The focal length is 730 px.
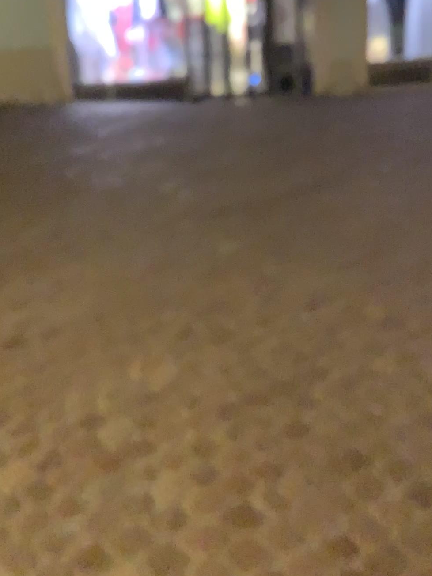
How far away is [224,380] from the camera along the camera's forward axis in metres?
2.53

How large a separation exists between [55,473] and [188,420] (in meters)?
0.44

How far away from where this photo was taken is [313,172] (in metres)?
4.86

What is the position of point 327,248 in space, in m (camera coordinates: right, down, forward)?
(0.56, -0.20, 3.63)

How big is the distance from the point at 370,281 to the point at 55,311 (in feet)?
4.55

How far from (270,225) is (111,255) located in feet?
2.97

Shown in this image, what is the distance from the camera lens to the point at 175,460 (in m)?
2.14

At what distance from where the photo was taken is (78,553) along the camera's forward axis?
5.95 ft

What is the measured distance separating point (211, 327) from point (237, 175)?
2138mm

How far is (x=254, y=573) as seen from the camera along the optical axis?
5.77 ft

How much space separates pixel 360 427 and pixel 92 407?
0.85 m

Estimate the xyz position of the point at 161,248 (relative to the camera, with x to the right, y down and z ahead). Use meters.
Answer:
(-0.27, -0.20, 3.64)

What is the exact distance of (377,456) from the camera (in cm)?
215

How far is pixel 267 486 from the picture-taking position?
203 centimetres

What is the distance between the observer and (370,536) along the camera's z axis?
1.87 metres

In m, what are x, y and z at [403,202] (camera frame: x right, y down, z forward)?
(1.11, -0.51, 4.27)

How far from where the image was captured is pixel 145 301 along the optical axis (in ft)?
10.2
